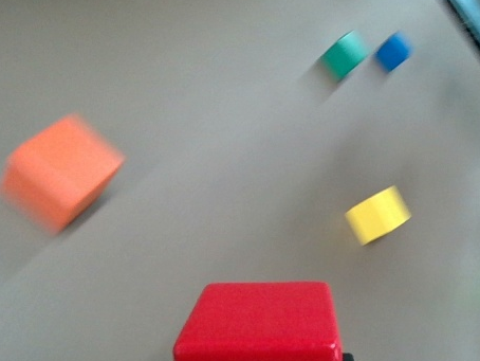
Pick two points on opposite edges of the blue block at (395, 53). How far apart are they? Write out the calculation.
Real size ≈ 5.0 cm
Edges: (384, 42), (402, 60)
Apparent size = sqrt((402 - 384)^2 + (60 - 42)^2) = 25 px
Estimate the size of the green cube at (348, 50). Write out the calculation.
Real size ≈ 7.0 cm
Edges: (328, 70), (360, 40)
Apparent size = sqrt((360 - 328)^2 + (70 - 40)^2) = 44 px
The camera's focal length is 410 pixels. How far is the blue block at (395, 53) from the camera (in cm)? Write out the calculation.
Distance from the camera = focal length * real size / apparent size = 410 * 5.0 / 25 = 82.0 cm
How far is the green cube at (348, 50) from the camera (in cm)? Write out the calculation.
Distance from the camera = focal length * real size / apparent size = 410 * 7.0 / 44 = 65.2 cm
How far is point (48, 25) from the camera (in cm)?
35.9
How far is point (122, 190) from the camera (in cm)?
34.0
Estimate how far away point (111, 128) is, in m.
0.358
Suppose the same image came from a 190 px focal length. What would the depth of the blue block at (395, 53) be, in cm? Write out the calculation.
Distance from the camera = focal length * real size / apparent size = 190 * 5.0 / 25 = 38.0 cm
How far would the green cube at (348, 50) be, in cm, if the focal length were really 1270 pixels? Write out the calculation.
Distance from the camera = focal length * real size / apparent size = 1270 * 7.0 / 44 = 202.0 cm
